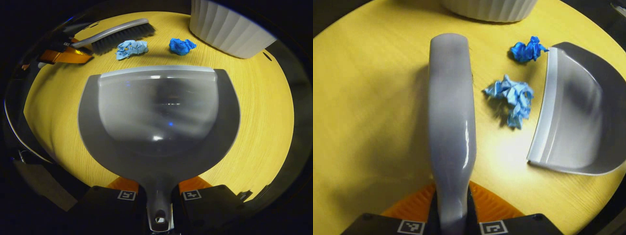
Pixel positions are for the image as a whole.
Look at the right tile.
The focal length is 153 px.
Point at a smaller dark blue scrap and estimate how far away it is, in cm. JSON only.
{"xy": [528, 50], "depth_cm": 17.3}
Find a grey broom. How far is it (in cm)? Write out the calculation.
Pixel: (451, 130)
Edge pixels: (430, 159), (475, 157)
Size in pixels = sqrt((475 - 430)**2 + (159 - 157)**2) = 45 px
Actual size ~ 3.3 cm
Distance from the camera = focal length * actual size / size in pixels = 153 * 3.3 / 45 = 11.2 cm
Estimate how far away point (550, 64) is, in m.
0.195
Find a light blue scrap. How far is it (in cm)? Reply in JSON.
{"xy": [512, 99], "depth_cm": 15.8}
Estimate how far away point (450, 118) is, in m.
0.110
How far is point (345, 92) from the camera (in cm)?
17.6
